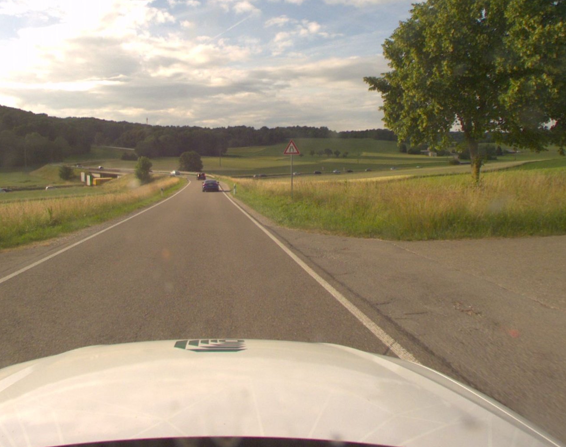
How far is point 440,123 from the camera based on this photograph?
19342 millimetres

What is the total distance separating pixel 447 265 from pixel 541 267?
1334 millimetres

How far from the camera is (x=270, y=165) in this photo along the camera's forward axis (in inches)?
870

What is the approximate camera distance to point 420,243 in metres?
10.4

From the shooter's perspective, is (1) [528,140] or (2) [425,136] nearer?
(1) [528,140]

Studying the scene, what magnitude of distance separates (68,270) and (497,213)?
952cm

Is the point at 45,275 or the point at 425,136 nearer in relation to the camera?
the point at 45,275

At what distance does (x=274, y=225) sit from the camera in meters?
15.2

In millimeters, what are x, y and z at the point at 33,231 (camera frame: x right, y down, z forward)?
(-7583, 301, 11948)

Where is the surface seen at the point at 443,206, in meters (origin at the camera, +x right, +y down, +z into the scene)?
(3.86, -0.45, 11.65)

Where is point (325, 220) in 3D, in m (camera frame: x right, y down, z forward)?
(1.15, -0.12, 13.63)

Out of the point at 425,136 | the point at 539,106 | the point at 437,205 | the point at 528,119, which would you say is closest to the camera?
the point at 437,205

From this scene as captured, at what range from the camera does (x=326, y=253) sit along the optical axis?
9.10 m

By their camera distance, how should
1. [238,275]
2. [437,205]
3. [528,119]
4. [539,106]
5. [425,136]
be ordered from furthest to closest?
[425,136] > [528,119] > [539,106] > [437,205] > [238,275]

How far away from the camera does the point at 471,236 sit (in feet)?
35.2

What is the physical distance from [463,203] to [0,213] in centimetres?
1300

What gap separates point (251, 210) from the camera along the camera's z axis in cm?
2109

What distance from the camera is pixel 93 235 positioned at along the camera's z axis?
11.5m

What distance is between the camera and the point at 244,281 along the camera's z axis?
21.2 ft

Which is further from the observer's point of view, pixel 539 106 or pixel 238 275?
pixel 539 106

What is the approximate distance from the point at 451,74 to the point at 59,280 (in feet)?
56.3

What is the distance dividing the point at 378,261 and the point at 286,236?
3.44 metres

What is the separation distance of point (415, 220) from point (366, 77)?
36.3 ft
